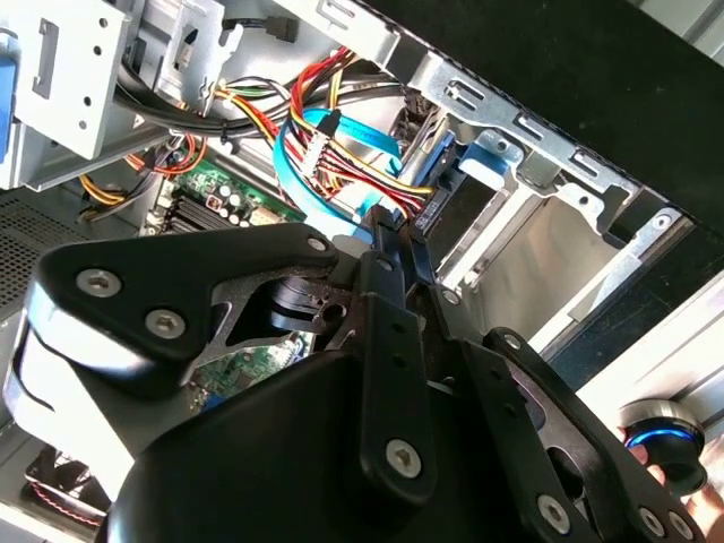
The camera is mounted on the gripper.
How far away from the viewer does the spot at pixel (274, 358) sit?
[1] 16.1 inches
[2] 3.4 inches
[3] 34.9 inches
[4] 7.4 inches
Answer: 1
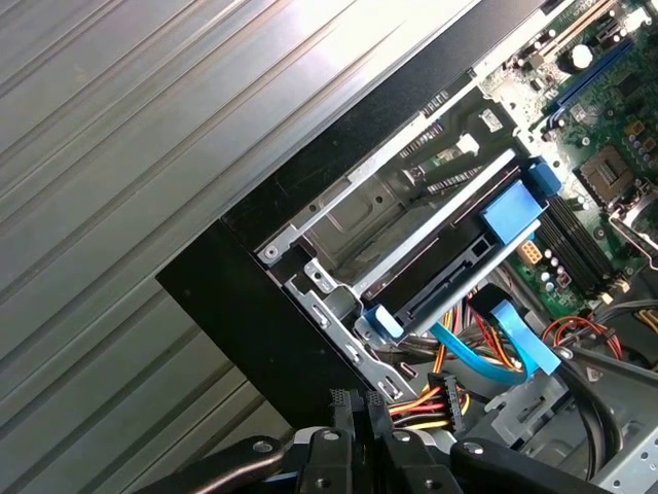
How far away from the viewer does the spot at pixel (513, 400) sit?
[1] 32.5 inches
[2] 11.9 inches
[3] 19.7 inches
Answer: 2
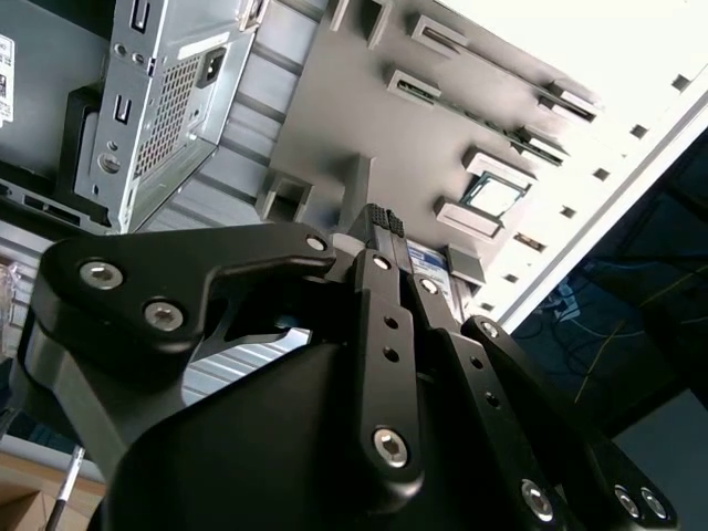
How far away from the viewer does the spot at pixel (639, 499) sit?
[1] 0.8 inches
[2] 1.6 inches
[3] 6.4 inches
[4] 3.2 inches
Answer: 4
